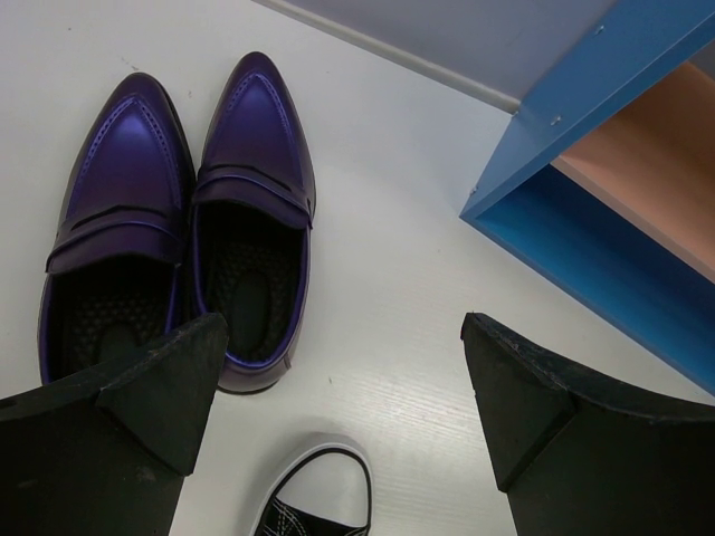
Question: So which is further, the purple shoes seen at [179, 212] or the surface at [420, 150]?
Answer: The surface at [420, 150].

Question: So which is further, the surface at [38, 462] or the surface at [335, 190]?
Answer: The surface at [335, 190].

Question: So which is further, the surface at [282, 324] or the surface at [438, 225]?
Answer: The surface at [438, 225].

Question: How far is the surface at [453, 285] from where the picture was taken? Report lengths in mm.
Answer: 438 millimetres.

Question: Can you tell how far the surface at [678, 112] is from the camera? Report lengths in mm.
Answer: 382 millimetres.

